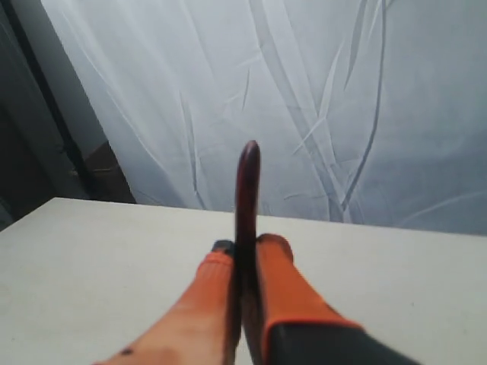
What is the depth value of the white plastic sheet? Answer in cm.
46.8 cm
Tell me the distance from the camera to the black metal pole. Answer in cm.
84.6 cm
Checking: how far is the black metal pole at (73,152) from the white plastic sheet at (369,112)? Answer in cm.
65.7 cm
